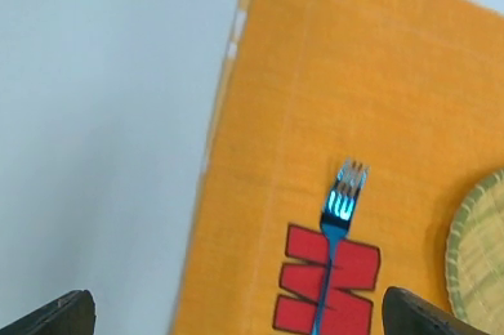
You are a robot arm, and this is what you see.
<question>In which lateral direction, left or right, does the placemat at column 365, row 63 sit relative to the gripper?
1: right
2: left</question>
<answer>1</answer>
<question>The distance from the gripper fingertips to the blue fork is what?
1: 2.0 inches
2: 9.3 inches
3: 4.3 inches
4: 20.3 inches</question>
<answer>2</answer>
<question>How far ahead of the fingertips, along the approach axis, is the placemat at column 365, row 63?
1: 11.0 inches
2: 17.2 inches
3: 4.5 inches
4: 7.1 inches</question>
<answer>1</answer>
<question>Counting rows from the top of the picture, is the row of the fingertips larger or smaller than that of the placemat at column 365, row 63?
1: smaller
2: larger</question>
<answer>2</answer>
